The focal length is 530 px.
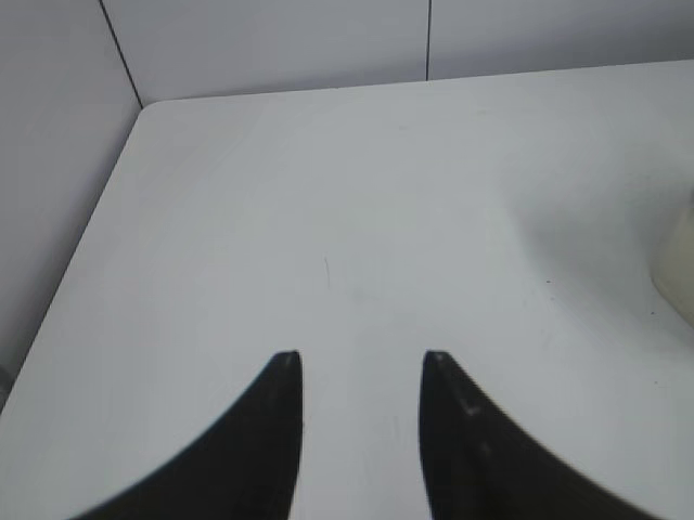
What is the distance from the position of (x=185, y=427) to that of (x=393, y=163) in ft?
1.144

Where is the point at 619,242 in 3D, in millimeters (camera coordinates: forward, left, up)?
(490, -248, 0)

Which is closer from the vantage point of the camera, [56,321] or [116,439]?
[116,439]

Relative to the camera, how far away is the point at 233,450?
78 mm

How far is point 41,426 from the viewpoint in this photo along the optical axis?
0.412 metres

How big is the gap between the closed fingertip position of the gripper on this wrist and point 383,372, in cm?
30.5

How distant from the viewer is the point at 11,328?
0.479 metres

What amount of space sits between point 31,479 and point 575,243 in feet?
1.572

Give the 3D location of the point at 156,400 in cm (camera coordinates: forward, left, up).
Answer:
(41.7, 14.8, -12.3)

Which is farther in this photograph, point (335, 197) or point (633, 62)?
point (633, 62)

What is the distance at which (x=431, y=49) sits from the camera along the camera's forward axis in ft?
2.370

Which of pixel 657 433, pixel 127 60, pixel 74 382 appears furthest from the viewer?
pixel 127 60

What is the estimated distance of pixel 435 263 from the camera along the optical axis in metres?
0.490

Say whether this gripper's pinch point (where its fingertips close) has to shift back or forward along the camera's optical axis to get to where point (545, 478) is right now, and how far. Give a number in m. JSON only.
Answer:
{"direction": "back", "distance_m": 0.048}

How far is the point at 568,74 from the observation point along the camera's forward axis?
0.696 meters

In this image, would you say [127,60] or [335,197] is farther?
[127,60]

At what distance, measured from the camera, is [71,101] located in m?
0.591

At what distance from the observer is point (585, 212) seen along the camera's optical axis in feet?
1.705

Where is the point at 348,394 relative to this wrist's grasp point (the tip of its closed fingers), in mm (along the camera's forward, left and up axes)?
(286, 2, -81)

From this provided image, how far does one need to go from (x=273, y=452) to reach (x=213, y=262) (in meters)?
0.446

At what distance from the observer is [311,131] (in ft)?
2.164

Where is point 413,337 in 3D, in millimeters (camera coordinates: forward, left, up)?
(437, -54, -78)

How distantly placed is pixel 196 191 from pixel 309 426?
0.316 m

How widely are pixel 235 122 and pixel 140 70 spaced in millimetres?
160

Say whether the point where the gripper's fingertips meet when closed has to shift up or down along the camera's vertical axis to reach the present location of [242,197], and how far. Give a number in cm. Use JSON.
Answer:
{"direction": "up", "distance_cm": 8.4}

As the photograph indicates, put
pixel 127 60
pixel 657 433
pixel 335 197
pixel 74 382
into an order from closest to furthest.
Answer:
pixel 657 433 → pixel 74 382 → pixel 335 197 → pixel 127 60

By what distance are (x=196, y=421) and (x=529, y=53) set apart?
0.629m
